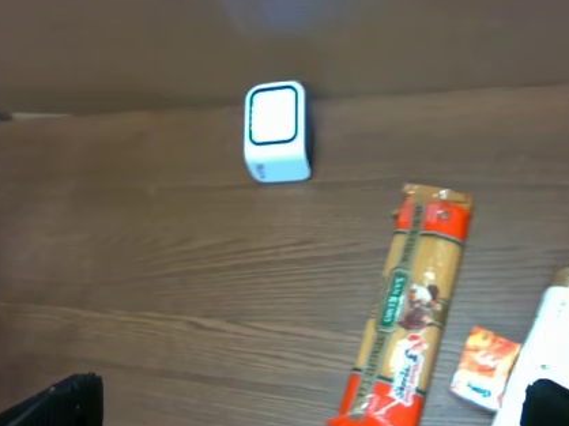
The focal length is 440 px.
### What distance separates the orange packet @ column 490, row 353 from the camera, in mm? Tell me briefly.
Depth: 461 mm.

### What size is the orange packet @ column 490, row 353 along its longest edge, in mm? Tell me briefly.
I make the orange packet @ column 490, row 353 about 74 mm.

